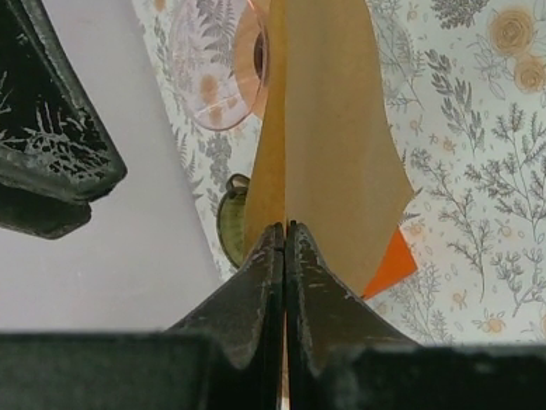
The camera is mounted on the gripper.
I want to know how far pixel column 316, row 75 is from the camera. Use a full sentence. Pixel column 316, row 75 lies at roughly 16.8cm from the camera.
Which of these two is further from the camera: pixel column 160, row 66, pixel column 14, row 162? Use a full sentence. Of pixel column 160, row 66 and pixel column 14, row 162, the one with the larger depth is pixel column 160, row 66.
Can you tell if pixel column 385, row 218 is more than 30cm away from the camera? no
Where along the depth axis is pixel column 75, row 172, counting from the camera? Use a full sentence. The z-distance from the camera to pixel column 75, row 172 is 11.3cm.
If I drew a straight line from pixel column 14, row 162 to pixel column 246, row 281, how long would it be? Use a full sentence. The estimated distance from pixel column 246, row 281 to pixel column 14, row 162 is 5.1cm.
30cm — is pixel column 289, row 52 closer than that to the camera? yes
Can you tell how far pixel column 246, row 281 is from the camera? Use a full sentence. The distance between the lens and pixel column 246, row 281 is 10.4cm.
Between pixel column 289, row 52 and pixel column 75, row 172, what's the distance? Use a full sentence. Measured point to point, pixel column 289, row 52 and pixel column 75, row 172 are 7.0cm apart.
